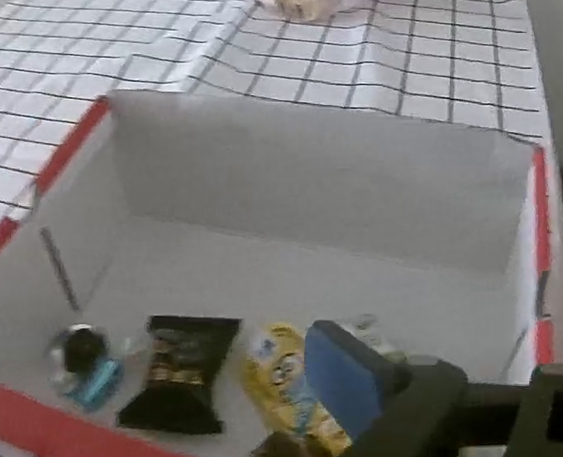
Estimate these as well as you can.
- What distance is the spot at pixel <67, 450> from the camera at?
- approx. 0.277 m
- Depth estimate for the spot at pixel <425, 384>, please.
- approx. 0.090 m
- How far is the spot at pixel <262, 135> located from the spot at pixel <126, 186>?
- approx. 0.117 m
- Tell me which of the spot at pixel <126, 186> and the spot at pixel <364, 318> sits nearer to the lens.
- the spot at pixel <364, 318>
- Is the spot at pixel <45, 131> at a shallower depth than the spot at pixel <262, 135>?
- no
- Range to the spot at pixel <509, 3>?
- approx. 0.675 m
